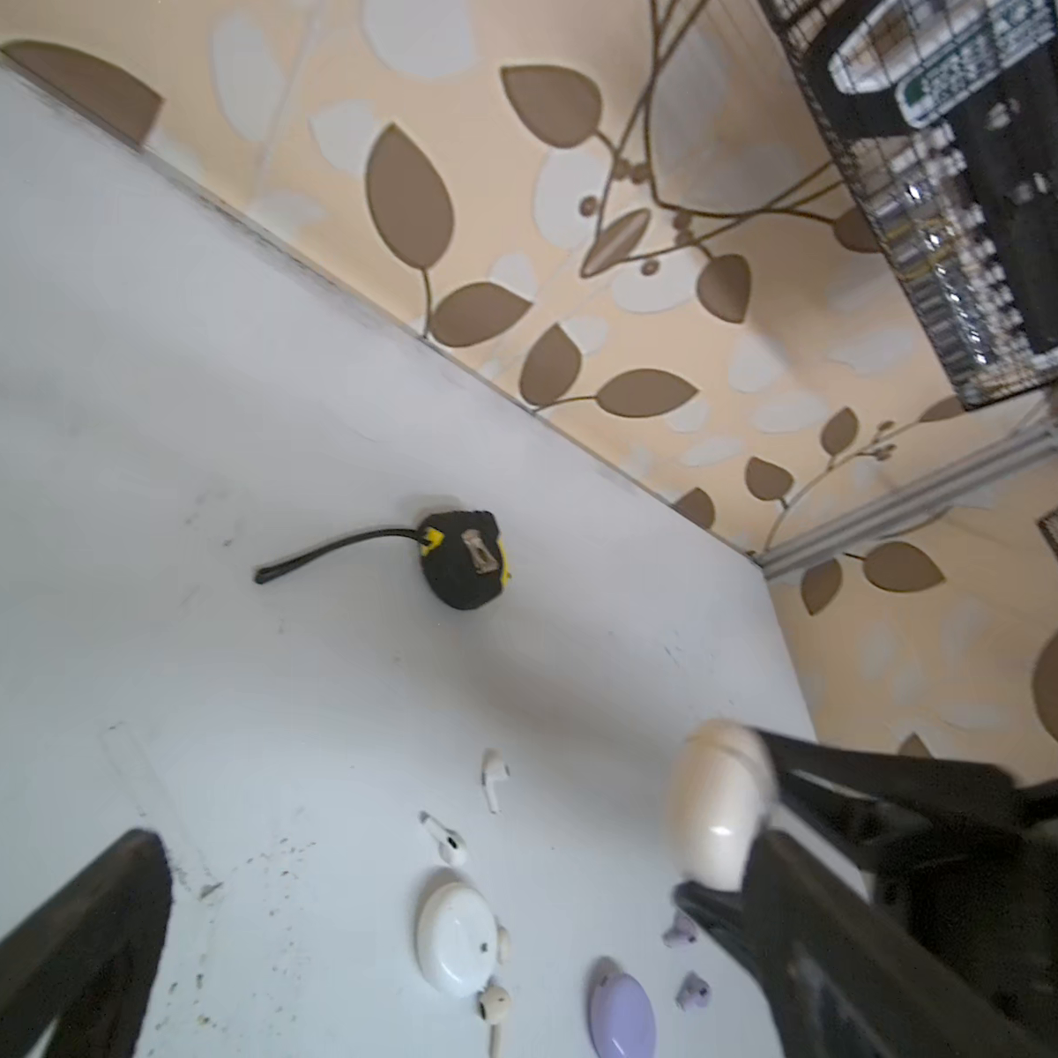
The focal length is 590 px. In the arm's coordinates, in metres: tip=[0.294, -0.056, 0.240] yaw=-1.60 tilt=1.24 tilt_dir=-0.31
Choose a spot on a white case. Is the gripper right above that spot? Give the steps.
White case: at (454, 931)
Spot straight below the gripper: (79, 973)
Error right in the picture ≈ 0.172 m
Error up in the picture ≈ 0.022 m
Picture right, in the arm's axes = (cos(yaw), sin(yaw)) = (cos(-1.60), sin(-1.60)) = (-0.029, -1.000)
Picture up, in the arm's axes = (-sin(yaw), cos(yaw)) = (1.000, -0.029)
Move = error right * picture right + error up * picture up = 0.172 * (-0.029, -1.000) + 0.022 * (1.000, -0.029) = (0.017, -0.173) m
Goal = tip + move = (0.294, -0.056) + (0.017, -0.173) = (0.311, -0.229) m
Length of the move = sqrt(0.017^2 + (-0.173)^2) = 0.174 m
Lined up (within 0.02 m)? 0.174 >= 0.02, so no
